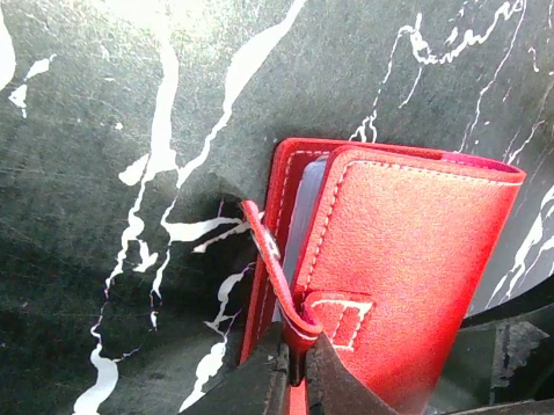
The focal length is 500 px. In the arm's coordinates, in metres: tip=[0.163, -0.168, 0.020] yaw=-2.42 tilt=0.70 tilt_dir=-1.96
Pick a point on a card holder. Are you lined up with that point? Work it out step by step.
Card holder: at (412, 205)
Spot straight below the gripper: (269, 310)
Gap right in the picture ≈ 0.030 m
Gap up in the picture ≈ 0.037 m
Picture right, in the arm's axes = (cos(yaw), sin(yaw)) = (cos(-2.42), sin(-2.42)) = (-0.751, -0.661)
Picture up, in the arm's axes = (-sin(yaw), cos(yaw)) = (0.661, -0.751)
Move = gap right × picture right + gap up × picture up = 0.030 × (-0.751, -0.661) + 0.037 × (0.661, -0.751) = (0.002, -0.048) m
Target = tip + move = (0.163, -0.168) + (0.002, -0.048) = (0.165, -0.216) m
Length of the move = √(0.002² + (-0.048)²) = 0.048 m
Lined up (within 0.02 m)? 0.048 ≥ 0.02, so no
